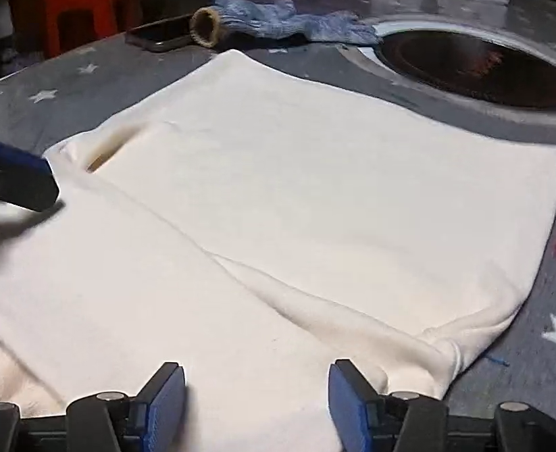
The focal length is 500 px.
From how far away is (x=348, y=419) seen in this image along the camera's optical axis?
0.371 ft

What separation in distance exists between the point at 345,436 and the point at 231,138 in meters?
0.227

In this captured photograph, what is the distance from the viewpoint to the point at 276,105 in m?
0.351

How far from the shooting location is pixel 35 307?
186mm

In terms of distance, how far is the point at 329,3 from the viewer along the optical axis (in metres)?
0.649

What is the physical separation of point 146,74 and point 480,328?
1.146 ft

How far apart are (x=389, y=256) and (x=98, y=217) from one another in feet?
0.447

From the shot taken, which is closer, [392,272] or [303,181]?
[392,272]

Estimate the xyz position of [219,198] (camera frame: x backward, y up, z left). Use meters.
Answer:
(-0.261, 0.014, 0.030)

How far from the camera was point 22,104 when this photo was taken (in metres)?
0.379

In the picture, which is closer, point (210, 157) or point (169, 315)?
point (169, 315)

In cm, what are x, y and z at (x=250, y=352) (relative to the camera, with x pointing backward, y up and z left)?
(-17.4, -4.5, 1.0)

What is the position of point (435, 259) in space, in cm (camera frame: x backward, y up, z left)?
(-22.6, -1.5, -7.3)

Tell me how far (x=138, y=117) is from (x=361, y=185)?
161 millimetres

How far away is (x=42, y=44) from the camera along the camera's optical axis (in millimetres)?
1805

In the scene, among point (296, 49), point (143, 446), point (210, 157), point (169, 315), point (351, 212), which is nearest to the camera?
point (143, 446)

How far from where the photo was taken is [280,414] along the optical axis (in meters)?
0.151

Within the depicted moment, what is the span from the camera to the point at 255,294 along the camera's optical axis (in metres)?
0.198

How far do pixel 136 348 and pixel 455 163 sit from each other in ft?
0.705

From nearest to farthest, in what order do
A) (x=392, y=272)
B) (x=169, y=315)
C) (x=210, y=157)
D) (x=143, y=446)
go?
(x=143, y=446)
(x=169, y=315)
(x=392, y=272)
(x=210, y=157)

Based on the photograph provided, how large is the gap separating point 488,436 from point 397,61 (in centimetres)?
44.6

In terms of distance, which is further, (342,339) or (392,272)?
(392,272)

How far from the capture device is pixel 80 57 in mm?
466
